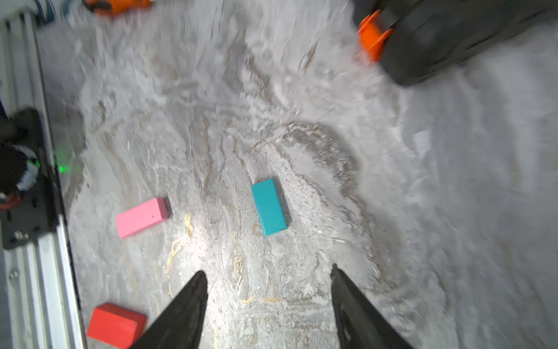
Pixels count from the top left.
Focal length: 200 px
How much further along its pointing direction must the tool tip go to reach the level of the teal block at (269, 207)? 13.0 centimetres
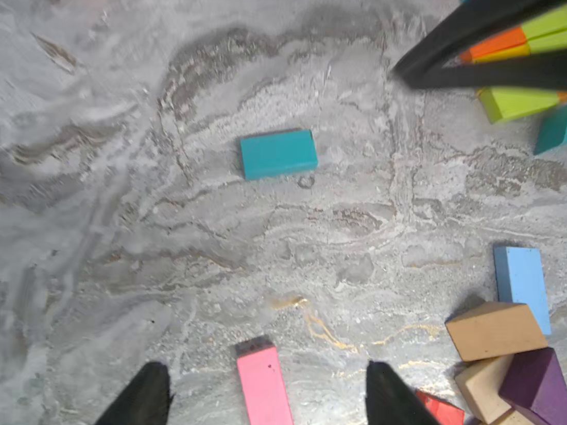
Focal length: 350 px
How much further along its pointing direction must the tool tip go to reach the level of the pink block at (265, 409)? 8.4 centimetres
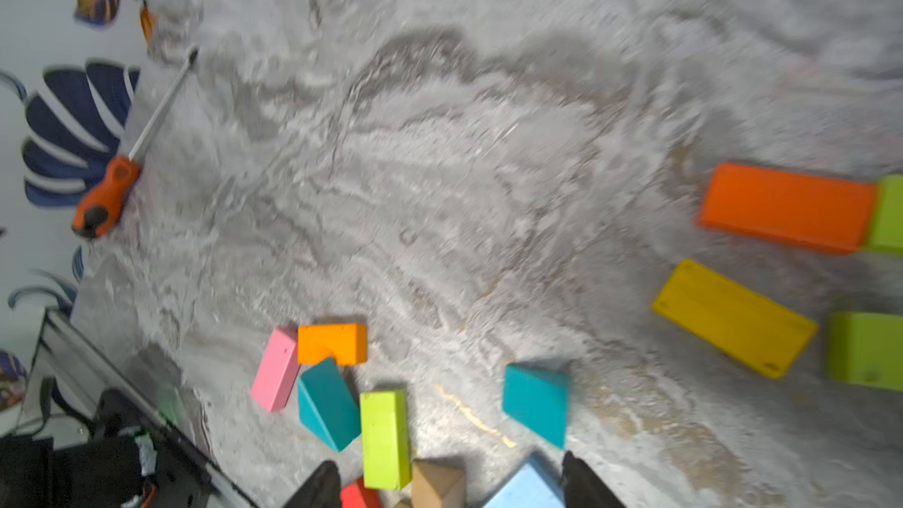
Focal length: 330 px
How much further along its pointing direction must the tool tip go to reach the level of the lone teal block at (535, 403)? 7.9 centimetres
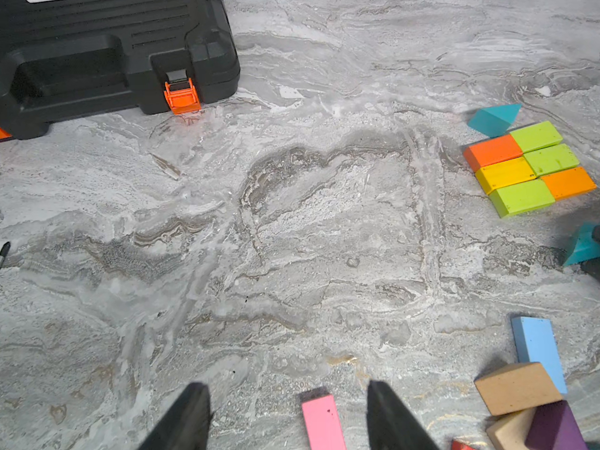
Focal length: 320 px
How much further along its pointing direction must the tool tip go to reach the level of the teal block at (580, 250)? 21.9 centimetres
